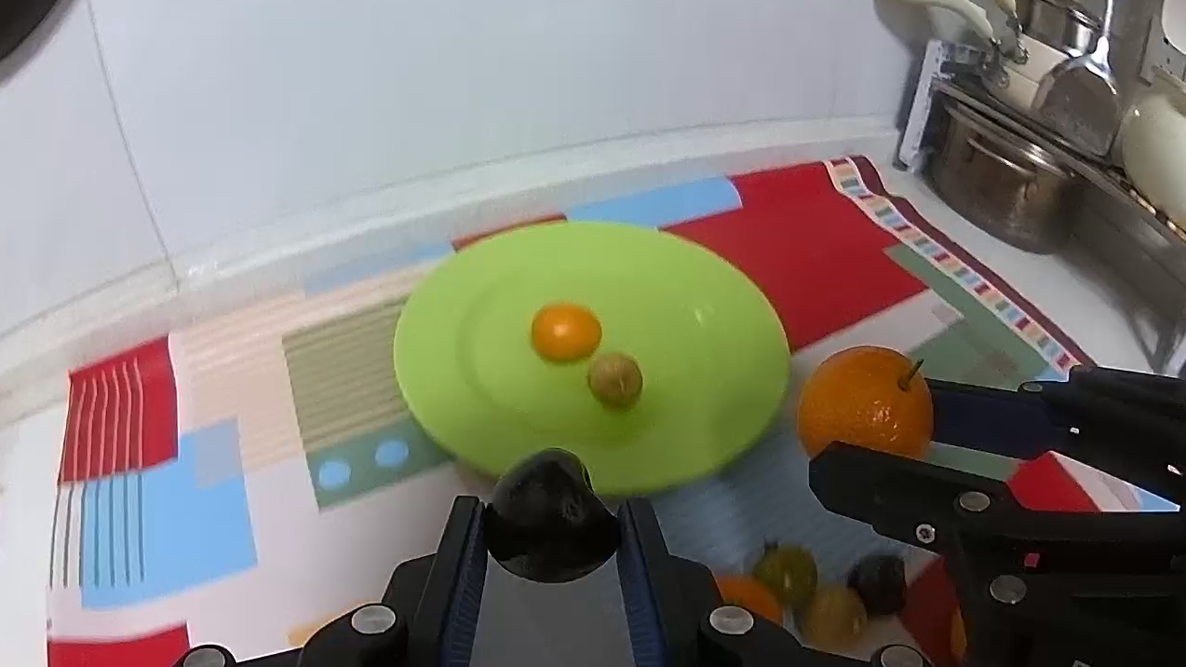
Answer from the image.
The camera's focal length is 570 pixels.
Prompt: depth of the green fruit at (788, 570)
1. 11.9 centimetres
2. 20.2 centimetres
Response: 2. 20.2 centimetres

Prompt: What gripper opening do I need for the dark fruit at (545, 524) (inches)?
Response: 1.0 inches.

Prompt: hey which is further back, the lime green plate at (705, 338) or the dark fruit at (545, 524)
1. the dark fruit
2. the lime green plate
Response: 2. the lime green plate

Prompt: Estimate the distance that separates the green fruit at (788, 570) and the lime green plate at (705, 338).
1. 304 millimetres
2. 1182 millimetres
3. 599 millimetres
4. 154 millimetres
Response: 4. 154 millimetres

